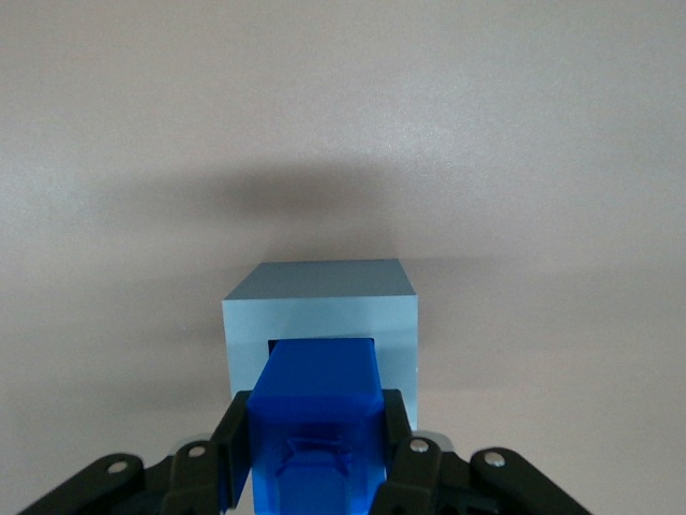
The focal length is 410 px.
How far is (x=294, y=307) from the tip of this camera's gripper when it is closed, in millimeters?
48

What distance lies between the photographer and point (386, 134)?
0.832 feet

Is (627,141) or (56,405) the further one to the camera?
(56,405)

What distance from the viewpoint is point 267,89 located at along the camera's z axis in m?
0.249

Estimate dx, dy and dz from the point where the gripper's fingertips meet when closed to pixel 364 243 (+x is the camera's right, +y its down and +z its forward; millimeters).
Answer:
(21, -63, 112)

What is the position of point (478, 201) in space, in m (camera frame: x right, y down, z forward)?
(0.083, -0.036, 0.261)

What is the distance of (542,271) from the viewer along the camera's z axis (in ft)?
0.882

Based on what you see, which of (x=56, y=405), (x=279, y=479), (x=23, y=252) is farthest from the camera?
(x=56, y=405)

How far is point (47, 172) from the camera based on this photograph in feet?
0.853

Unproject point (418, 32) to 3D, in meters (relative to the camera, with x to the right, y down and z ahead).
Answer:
(0.042, -0.133, 0.242)

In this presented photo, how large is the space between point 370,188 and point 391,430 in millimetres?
170

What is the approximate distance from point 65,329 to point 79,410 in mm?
61

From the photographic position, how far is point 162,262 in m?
0.270

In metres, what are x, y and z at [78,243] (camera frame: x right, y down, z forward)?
(-0.176, -0.010, 0.269)

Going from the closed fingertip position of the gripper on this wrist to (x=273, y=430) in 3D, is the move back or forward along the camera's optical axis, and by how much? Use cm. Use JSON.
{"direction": "back", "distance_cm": 3.1}

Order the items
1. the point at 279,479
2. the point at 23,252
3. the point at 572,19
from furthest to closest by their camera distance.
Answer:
the point at 23,252 → the point at 572,19 → the point at 279,479

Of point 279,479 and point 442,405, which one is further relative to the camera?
point 442,405

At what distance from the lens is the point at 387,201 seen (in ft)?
0.857

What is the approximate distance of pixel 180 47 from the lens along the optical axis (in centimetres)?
24.5

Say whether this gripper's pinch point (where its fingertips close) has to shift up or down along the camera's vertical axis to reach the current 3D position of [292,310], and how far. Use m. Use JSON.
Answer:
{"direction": "up", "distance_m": 0.029}

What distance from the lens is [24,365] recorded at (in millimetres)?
286

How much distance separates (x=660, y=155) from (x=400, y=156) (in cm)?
16.2

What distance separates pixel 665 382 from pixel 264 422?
0.294 m

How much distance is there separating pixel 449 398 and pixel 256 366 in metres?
0.152

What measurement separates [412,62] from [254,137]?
0.105 meters

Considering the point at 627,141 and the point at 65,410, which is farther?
the point at 65,410

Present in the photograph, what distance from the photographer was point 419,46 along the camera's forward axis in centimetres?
24.4
